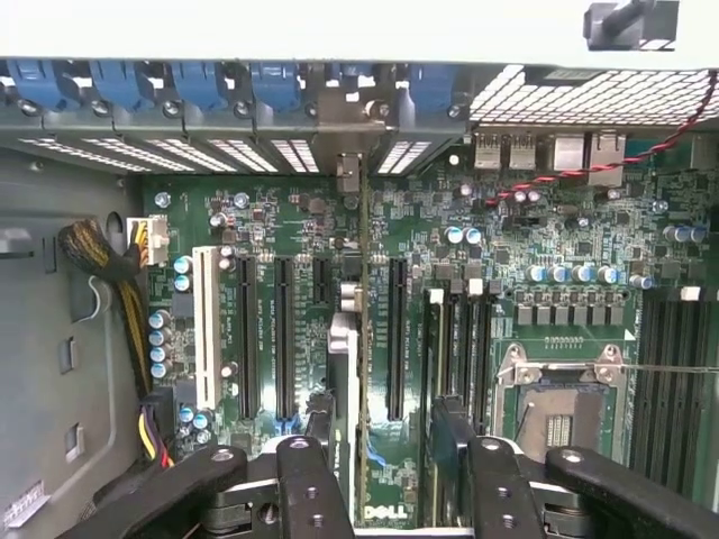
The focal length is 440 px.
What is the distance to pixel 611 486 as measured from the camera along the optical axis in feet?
0.28

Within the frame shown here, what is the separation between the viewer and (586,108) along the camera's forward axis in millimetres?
176

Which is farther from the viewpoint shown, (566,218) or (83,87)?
(566,218)

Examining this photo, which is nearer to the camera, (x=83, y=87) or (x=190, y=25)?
(x=190, y=25)

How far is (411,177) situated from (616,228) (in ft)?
0.39

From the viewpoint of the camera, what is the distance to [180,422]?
0.798 ft

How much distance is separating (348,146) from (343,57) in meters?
0.06

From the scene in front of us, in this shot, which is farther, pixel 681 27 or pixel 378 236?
pixel 378 236

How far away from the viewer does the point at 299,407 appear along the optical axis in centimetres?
24.9

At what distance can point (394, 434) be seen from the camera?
25.1 cm

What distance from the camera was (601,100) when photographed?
16.5 centimetres

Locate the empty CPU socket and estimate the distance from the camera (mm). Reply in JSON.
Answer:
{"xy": [562, 410], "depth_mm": 252}

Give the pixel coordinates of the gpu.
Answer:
[366, 326]

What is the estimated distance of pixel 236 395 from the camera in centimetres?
24.7

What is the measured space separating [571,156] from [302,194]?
0.14 m

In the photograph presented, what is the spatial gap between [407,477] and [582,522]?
181 mm

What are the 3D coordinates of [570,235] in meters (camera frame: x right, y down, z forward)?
(0.117, -0.022, 0.244)

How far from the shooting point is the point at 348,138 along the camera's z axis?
13.9 centimetres

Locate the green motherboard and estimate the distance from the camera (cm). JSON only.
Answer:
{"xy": [270, 225], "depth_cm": 23.9}

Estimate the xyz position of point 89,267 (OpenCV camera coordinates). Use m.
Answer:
(-0.105, -0.003, 0.172)
